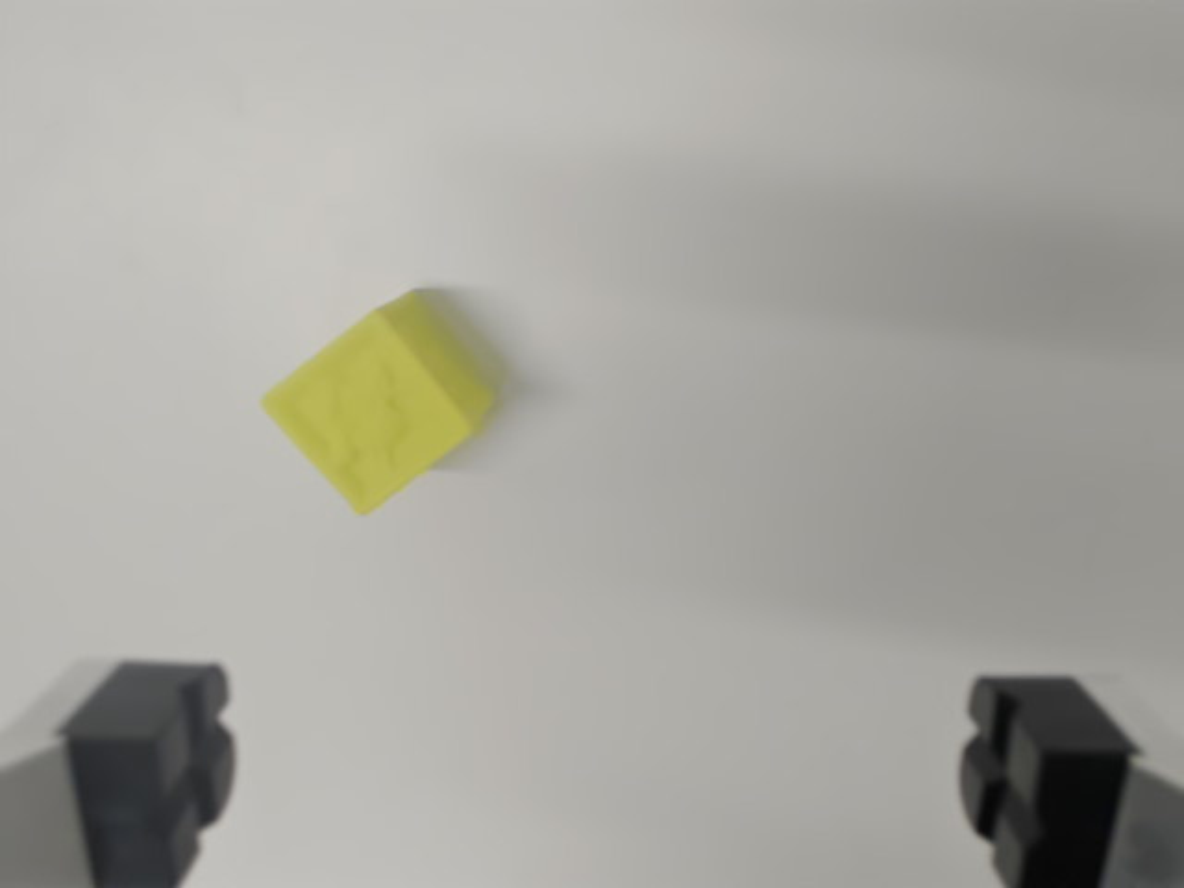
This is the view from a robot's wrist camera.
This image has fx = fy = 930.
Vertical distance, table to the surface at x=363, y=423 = 5.1 centimeters.
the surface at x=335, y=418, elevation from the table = 5.1 centimeters.
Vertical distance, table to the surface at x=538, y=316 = 0.0 centimeters.
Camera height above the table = 36.6 centimeters.
